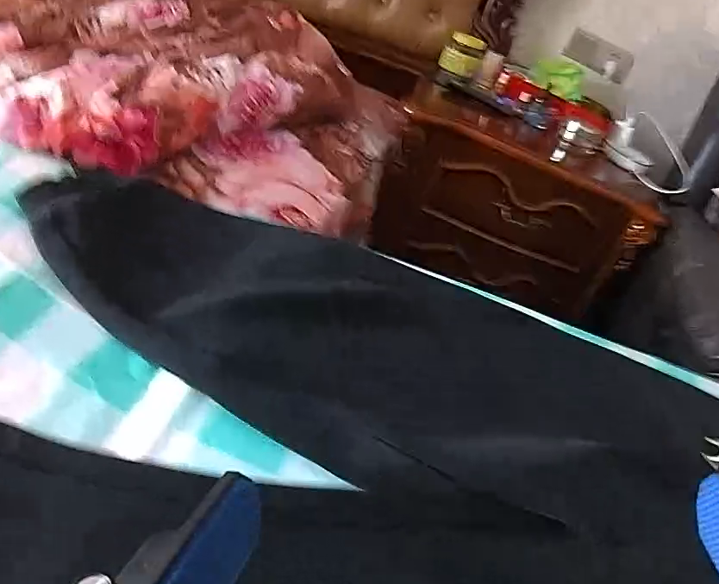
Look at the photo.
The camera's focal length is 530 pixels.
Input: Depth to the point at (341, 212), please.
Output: I'd say 896 millimeters.
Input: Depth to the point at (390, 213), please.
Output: I'd say 1099 millimeters.
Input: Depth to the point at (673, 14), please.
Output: I'd say 1048 millimeters.
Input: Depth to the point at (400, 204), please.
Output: I'd say 1079 millimeters.
